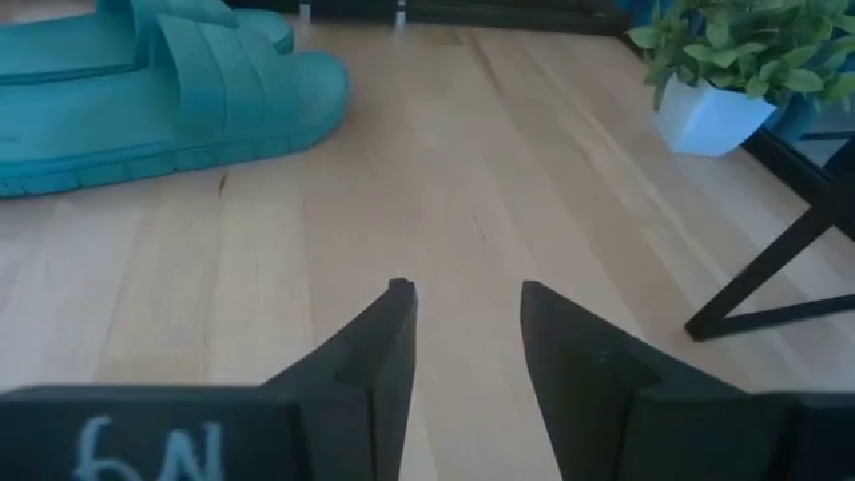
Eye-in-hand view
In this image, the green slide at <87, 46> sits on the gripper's left.
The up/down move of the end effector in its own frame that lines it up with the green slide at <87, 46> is 79mm up.
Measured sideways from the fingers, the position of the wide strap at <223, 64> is 140mm left.
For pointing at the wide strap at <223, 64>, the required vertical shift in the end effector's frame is up.
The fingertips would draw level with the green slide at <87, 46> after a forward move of 254mm.
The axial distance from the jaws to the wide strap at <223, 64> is 203mm.
